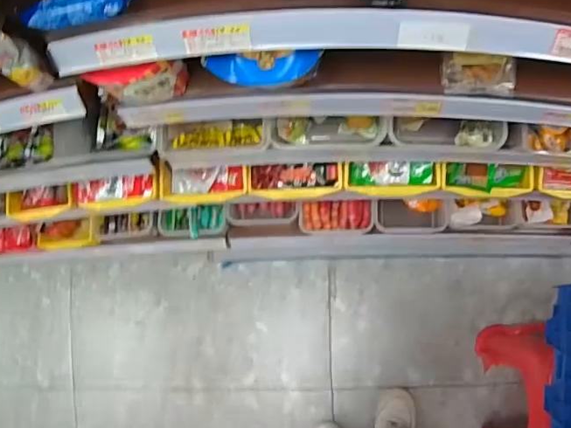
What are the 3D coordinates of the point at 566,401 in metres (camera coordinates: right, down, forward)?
(0.458, 0.304, 0.761)

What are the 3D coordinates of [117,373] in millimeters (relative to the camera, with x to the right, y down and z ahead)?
(-512, 434, 1493)

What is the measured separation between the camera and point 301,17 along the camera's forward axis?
47.5cm

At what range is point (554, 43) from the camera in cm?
45.5

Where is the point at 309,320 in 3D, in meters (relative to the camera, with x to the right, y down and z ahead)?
(0.065, 0.294, 1.480)

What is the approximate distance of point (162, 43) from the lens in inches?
19.73

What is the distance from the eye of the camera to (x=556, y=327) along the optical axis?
0.830m

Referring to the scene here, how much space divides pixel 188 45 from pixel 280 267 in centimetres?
105.2

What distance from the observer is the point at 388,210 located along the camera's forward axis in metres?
1.325

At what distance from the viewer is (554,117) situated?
24.01 inches

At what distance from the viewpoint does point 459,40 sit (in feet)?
1.536

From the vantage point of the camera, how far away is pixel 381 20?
0.468 metres

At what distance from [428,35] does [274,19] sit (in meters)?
0.141

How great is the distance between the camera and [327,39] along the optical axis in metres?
0.494
